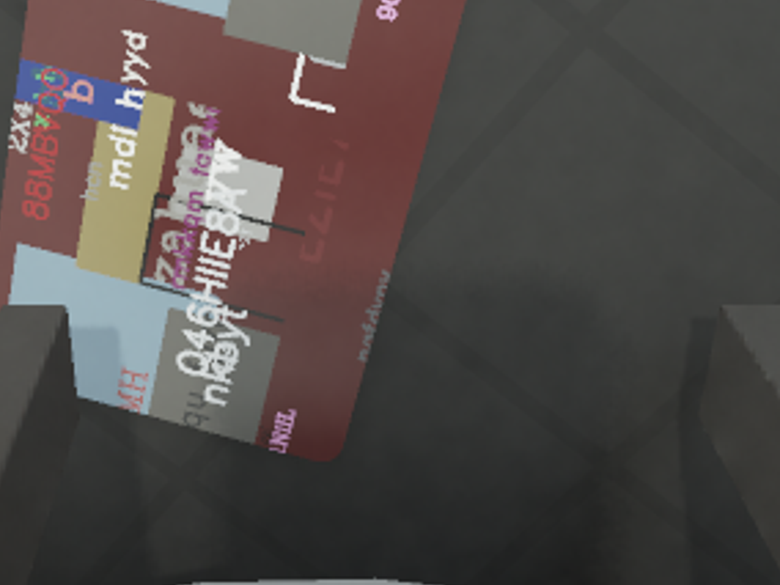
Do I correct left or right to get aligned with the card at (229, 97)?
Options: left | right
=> left
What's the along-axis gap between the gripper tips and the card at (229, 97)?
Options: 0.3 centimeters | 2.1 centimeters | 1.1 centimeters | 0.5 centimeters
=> 2.1 centimeters
